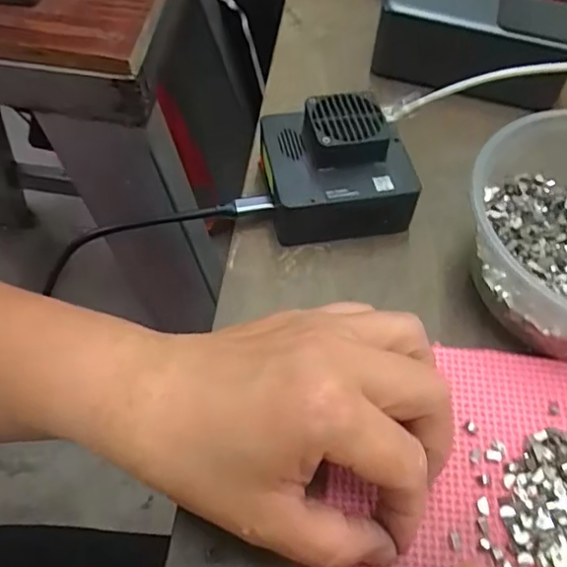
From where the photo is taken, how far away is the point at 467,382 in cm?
25.5

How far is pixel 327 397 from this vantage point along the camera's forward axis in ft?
0.582

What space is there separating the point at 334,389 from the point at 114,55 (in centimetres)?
39.1

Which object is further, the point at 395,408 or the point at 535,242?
the point at 535,242

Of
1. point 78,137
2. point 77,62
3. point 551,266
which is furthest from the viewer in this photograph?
point 78,137

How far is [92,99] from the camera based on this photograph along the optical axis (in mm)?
498

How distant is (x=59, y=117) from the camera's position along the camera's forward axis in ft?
1.720

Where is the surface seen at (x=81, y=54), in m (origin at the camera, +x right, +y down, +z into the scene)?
(-0.161, -0.183, 0.469)

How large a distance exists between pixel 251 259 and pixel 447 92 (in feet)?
0.486

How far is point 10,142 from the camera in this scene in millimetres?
1035

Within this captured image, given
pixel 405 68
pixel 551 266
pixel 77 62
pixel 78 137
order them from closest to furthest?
1. pixel 551 266
2. pixel 405 68
3. pixel 77 62
4. pixel 78 137

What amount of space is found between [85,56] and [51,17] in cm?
6.1

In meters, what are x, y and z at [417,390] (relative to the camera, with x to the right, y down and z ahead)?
(0.047, 0.038, 0.194)

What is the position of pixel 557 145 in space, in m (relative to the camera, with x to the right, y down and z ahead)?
(0.149, -0.075, 0.301)

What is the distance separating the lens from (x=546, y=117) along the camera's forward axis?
0.289 metres

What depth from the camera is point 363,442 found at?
0.575 ft

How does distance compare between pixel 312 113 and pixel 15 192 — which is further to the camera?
pixel 15 192

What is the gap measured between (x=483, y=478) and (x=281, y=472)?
0.327 ft

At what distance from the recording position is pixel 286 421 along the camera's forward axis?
17.4cm

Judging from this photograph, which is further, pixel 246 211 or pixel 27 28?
pixel 27 28

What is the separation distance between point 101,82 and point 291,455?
406 millimetres

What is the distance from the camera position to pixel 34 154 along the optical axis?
3.504 ft

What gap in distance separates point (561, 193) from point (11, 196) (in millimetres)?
1064
